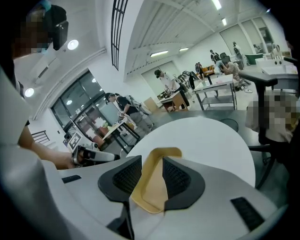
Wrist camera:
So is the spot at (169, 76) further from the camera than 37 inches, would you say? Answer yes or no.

Yes

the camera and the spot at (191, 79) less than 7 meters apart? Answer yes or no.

Yes

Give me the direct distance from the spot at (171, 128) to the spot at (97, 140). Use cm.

Roughly 467.2 centimeters

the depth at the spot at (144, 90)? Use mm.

Roughly 4211 millimeters

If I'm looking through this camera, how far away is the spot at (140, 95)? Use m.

Roughly 4.153 meters

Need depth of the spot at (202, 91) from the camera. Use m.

Roughly 1.059 meters

